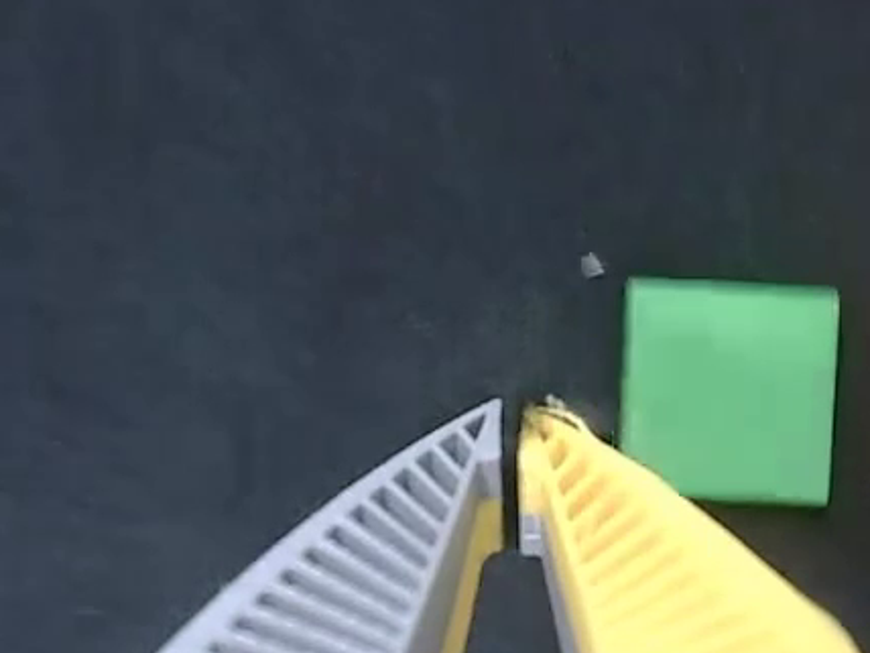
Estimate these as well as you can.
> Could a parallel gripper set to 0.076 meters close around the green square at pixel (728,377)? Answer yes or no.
Yes
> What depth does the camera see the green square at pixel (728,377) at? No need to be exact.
15 centimeters
